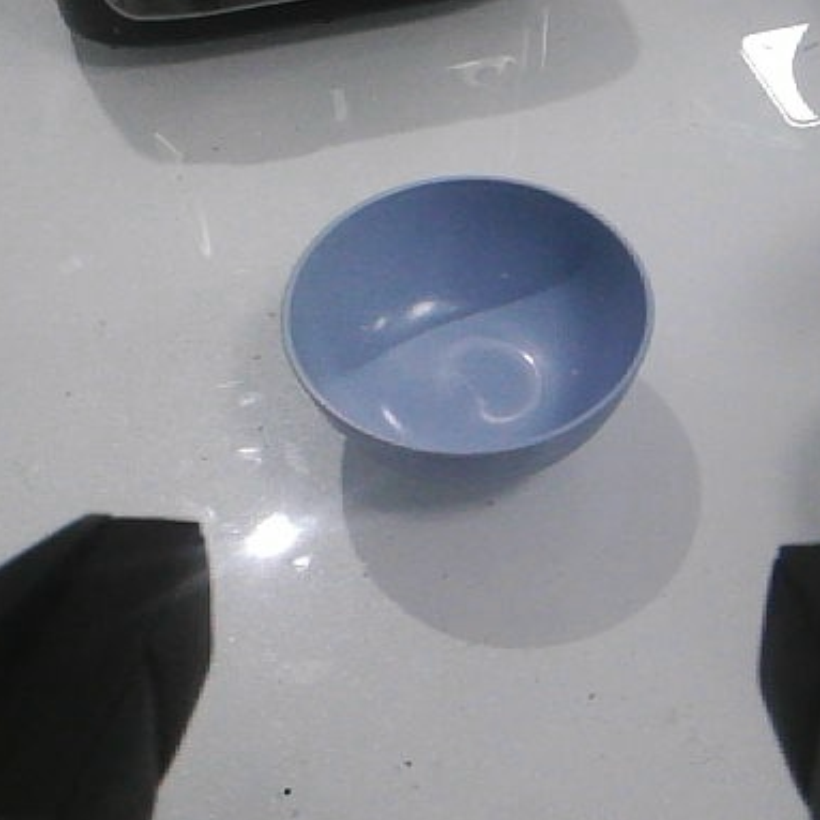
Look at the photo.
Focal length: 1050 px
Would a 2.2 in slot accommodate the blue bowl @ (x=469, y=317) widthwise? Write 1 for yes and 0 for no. 0
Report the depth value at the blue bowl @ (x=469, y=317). 43.5 cm.
